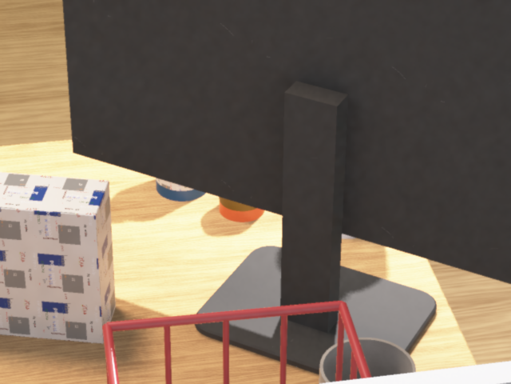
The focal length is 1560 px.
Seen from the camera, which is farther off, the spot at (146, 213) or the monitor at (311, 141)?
The spot at (146, 213) is further.
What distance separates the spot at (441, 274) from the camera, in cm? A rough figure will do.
That's 320 cm.
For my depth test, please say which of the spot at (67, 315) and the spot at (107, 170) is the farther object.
The spot at (107, 170), it's more distant.
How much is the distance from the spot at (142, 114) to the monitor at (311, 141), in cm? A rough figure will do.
~21 cm
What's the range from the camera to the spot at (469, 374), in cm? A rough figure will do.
101 cm or so.
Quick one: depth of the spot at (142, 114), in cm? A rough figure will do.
That's 161 cm.
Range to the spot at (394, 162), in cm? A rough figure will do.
Approximately 149 cm.
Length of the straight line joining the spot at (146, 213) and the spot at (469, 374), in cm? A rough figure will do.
Close to 84 cm.
